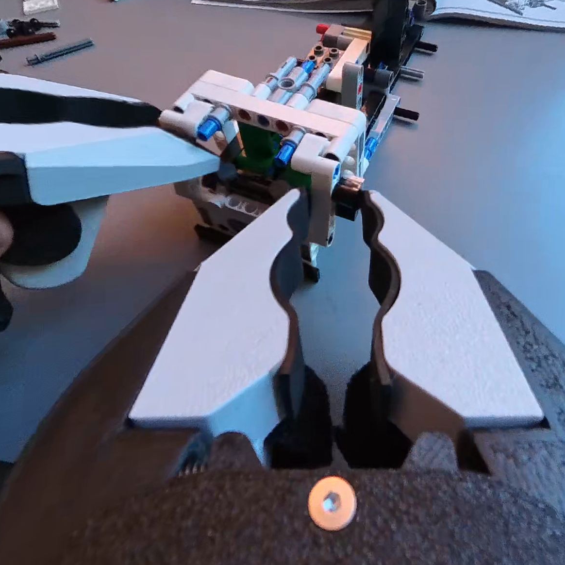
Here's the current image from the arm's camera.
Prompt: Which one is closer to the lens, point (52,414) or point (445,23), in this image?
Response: point (52,414)

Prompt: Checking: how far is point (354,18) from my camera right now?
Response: 26.9 centimeters

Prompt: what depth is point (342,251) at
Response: 18.3 centimeters

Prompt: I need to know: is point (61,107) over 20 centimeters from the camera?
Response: no

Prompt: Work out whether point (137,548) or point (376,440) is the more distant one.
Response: point (376,440)

